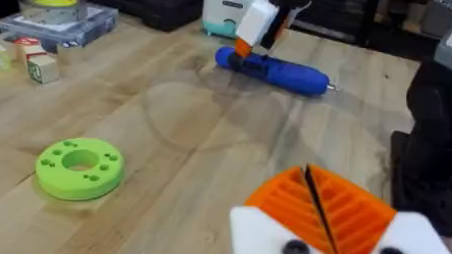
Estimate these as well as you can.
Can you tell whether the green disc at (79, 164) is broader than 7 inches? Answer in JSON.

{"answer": false}

